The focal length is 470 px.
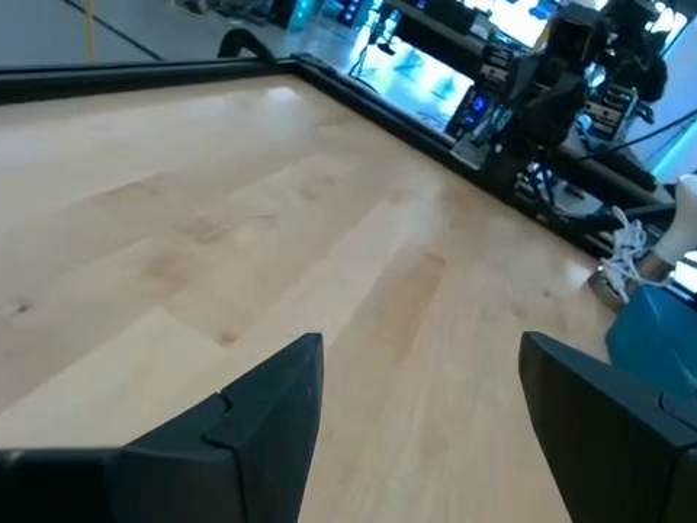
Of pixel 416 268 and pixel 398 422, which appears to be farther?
pixel 416 268

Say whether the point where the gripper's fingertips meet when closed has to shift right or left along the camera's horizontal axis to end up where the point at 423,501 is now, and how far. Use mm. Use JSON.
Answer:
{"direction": "right", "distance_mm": 23}

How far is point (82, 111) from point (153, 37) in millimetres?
3272

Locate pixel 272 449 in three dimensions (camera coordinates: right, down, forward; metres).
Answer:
(-0.011, 0.028, 0.071)

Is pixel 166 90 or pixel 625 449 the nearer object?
pixel 625 449

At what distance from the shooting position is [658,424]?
0.200 feet

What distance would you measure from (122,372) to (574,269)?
56.7 cm

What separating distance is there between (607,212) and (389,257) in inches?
16.34

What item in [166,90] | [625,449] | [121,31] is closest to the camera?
[625,449]

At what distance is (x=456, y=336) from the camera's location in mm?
378

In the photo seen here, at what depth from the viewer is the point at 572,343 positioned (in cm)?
45.3

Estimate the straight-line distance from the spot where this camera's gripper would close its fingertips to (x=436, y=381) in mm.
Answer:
229

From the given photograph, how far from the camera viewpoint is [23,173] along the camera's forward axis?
12.41 inches

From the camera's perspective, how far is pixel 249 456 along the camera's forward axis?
63mm

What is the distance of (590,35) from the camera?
48.6 cm

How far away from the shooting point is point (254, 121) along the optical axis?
54.3cm

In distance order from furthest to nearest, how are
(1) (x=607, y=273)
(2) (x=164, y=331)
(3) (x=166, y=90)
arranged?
(1) (x=607, y=273) → (3) (x=166, y=90) → (2) (x=164, y=331)

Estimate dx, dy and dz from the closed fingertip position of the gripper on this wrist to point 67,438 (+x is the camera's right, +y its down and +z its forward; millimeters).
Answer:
(-134, 53, 93)

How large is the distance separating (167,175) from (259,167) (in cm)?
9.8

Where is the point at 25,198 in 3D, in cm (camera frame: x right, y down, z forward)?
(-19.7, -3.9, 29.8)

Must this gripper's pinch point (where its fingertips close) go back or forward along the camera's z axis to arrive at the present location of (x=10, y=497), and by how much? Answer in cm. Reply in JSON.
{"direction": "back", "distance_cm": 7.1}

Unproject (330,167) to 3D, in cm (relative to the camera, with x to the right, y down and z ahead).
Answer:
(-1.9, -10.5, 53.2)

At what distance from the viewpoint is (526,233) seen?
64.4 centimetres

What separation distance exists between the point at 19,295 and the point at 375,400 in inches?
7.81

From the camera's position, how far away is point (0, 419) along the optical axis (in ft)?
0.646

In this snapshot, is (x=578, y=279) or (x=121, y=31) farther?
(x=121, y=31)

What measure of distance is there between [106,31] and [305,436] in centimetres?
351.7
